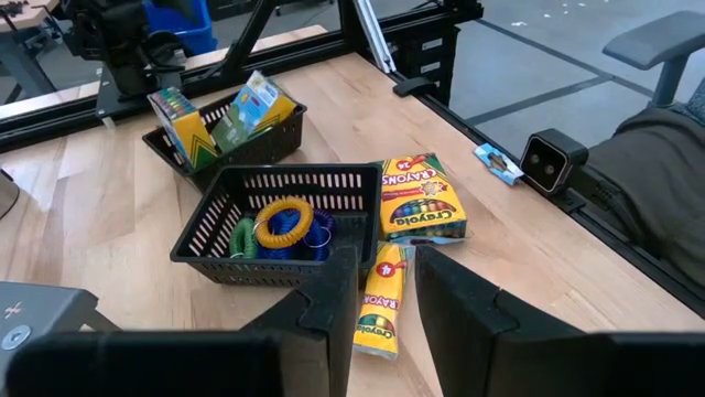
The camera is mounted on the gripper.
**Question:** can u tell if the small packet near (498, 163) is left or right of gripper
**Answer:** Right.

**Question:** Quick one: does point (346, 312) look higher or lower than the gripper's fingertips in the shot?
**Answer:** Lower.

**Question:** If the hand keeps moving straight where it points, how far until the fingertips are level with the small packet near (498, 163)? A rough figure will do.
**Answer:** About 0.28 m.

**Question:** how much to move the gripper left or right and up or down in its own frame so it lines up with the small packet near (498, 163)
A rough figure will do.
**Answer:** 0.14 m right, then 0.04 m down.

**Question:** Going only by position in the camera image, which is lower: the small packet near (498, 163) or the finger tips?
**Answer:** The finger tips.

